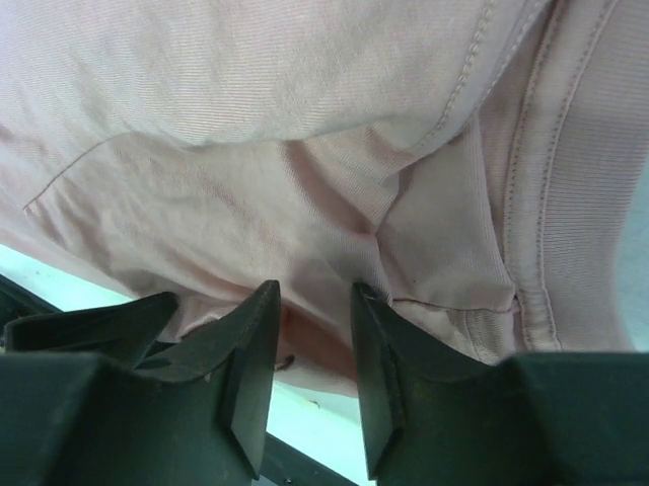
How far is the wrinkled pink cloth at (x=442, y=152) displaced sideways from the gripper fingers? 0.035 m right
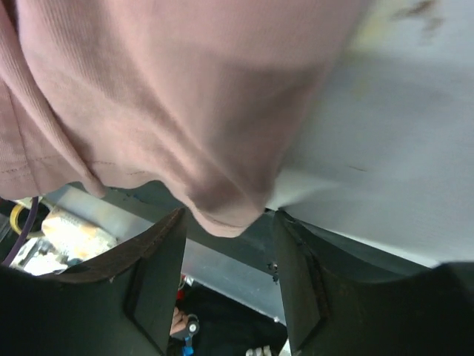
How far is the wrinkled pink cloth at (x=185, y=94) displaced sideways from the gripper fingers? 0.013 m left
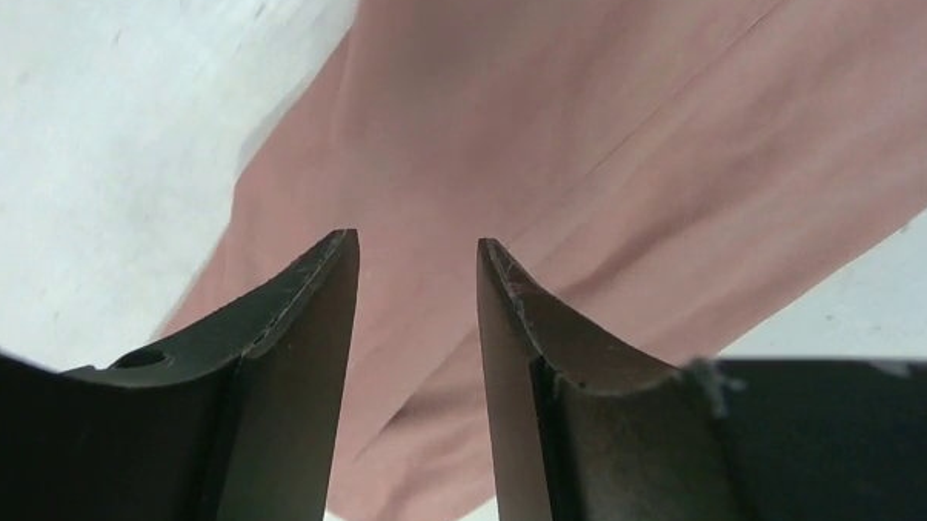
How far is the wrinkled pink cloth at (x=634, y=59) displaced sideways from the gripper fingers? 0.065 m right
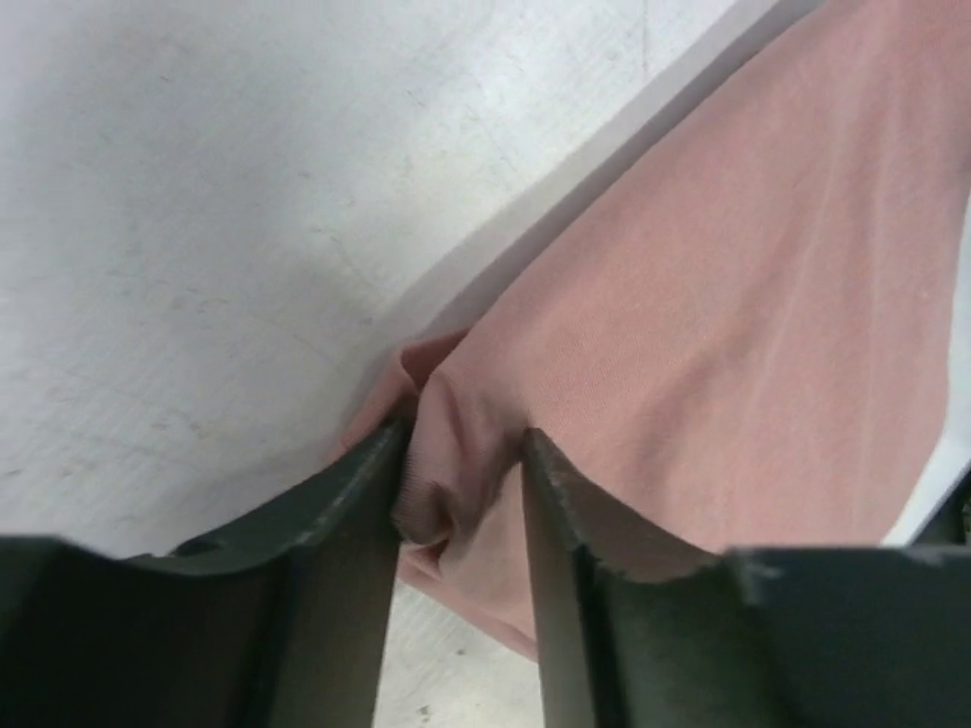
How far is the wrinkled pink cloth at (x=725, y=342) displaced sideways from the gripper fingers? 0.082 m right
